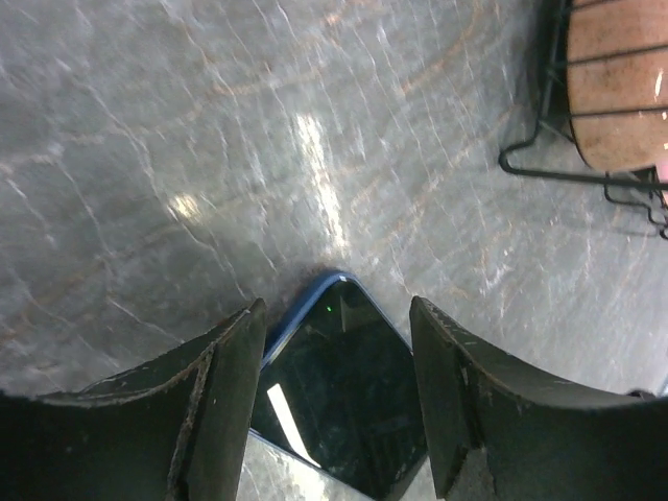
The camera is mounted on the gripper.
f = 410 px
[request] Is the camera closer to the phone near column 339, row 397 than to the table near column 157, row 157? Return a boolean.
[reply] false
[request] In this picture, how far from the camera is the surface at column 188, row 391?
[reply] It's 75 millimetres away.
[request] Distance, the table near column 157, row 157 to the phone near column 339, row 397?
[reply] Looks like 121 millimetres.
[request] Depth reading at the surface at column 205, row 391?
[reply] 84 millimetres, roughly.
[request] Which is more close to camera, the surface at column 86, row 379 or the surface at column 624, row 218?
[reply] The surface at column 86, row 379.
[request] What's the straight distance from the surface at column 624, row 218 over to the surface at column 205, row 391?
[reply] My estimate is 431 millimetres.
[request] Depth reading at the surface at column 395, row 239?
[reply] About 189 millimetres from the camera.
